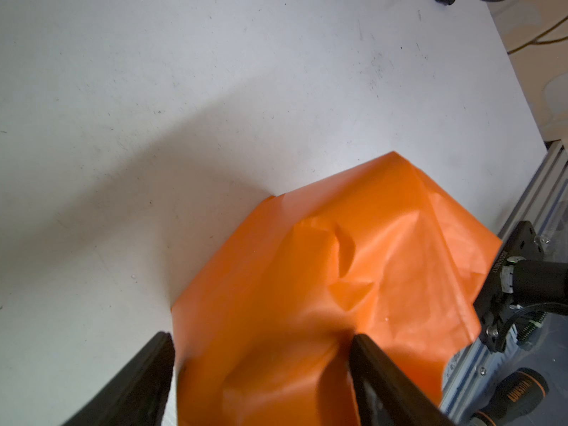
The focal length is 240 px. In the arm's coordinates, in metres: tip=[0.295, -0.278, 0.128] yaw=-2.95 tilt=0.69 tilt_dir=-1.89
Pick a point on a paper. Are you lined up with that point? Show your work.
Paper: pixel (345, 277)
Going straight down, the gripper lands at: (262, 347)
Error right in the image ≈ 0.027 m
Error up in the image ≈ 0.026 m
Image right, in the arm's axes = (cos(yaw), sin(yaw)) = (cos(-2.95), sin(-2.95)) = (-0.982, -0.190)
Image up, in the arm's axes = (-sin(yaw), cos(yaw)) = (0.190, -0.982)
Move = error right × image right + error up × image up = 0.027 × (-0.982, -0.190) + 0.026 × (0.190, -0.982) = (-0.022, -0.031) m
Target = tip + move = (0.295, -0.278) + (-0.022, -0.031) = (0.273, -0.309) m
Length of the move = √((-0.022)² + (-0.031)²) = 0.038 m
Lined up (within 0.02 m)? 0.038 ≥ 0.02, so no
